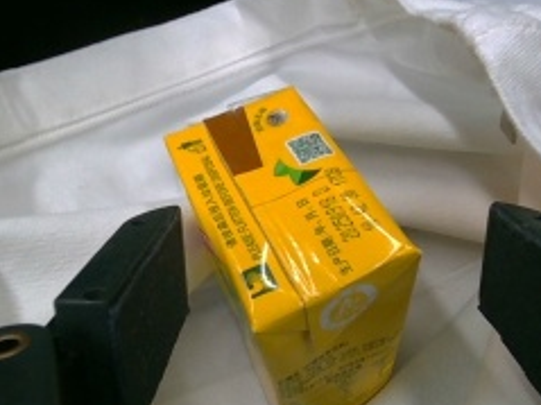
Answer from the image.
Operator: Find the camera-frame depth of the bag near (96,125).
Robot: 21.2 centimeters
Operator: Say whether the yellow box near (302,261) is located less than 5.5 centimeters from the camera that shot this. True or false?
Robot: false
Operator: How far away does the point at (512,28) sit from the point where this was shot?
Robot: 11.4 centimeters
